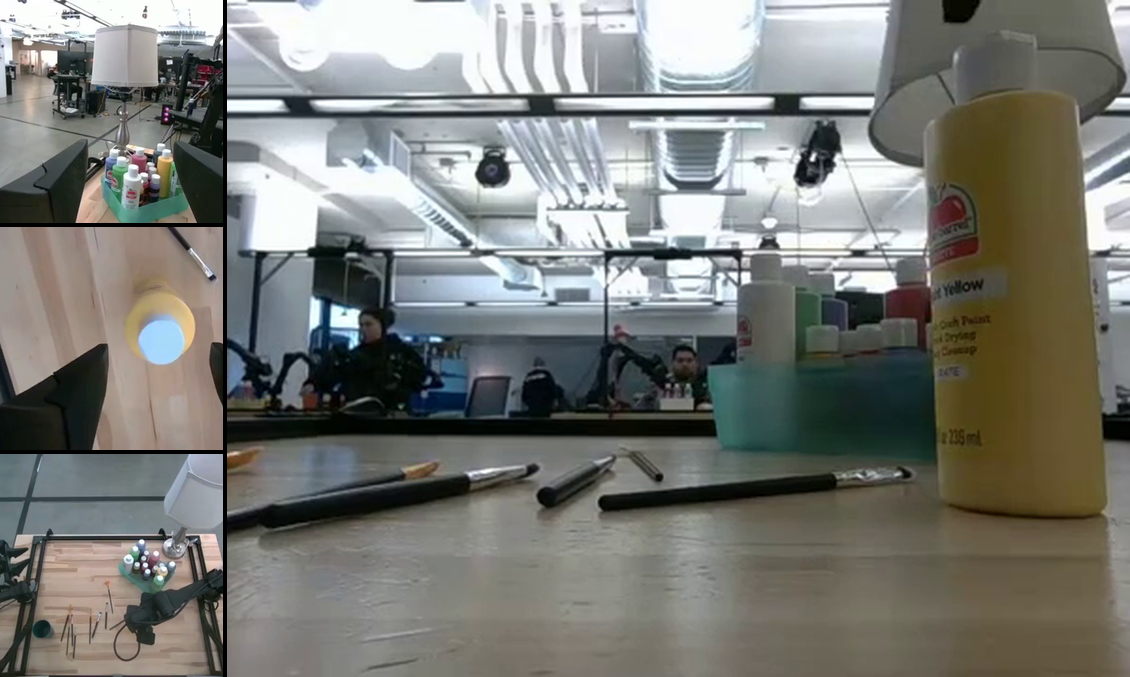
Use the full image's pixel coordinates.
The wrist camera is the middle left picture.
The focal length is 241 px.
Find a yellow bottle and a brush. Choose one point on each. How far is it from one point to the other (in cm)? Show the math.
Yellow bottle: at (160, 334), depth: about 13.5 cm
Brush: at (173, 230), depth: about 27.3 cm
Offset in the image plane: about 10.9 cm
Depth offset = 27.3 - 13.5 = 13.8 cm
Total distance = sqrt(offset in the image plane^2 + depth offset^2) = sqrt(10.9^2 + 13.8^2) = 17.6 cm
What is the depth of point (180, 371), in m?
0.312
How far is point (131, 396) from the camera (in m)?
0.321
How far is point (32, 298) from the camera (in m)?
0.296
